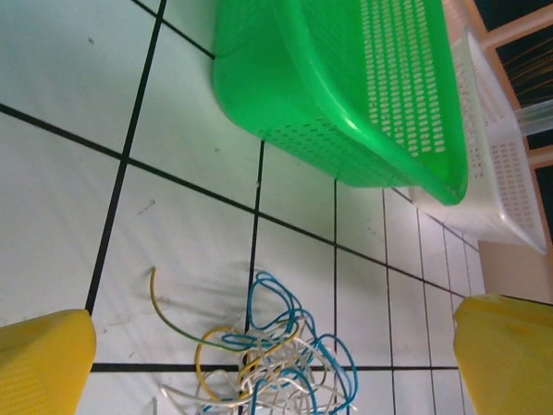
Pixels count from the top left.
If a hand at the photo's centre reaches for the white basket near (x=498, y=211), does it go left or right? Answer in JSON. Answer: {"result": "right"}
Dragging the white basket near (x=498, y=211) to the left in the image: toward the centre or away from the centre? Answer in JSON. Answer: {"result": "toward the centre"}
